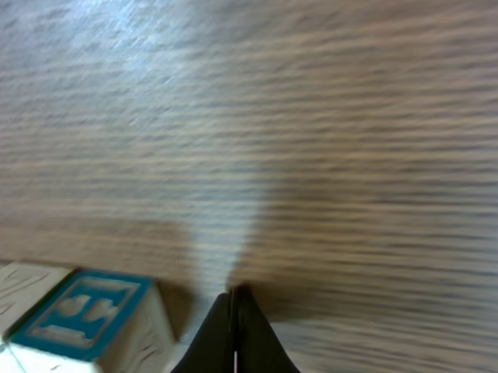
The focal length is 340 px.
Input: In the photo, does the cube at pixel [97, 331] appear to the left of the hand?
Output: Yes.
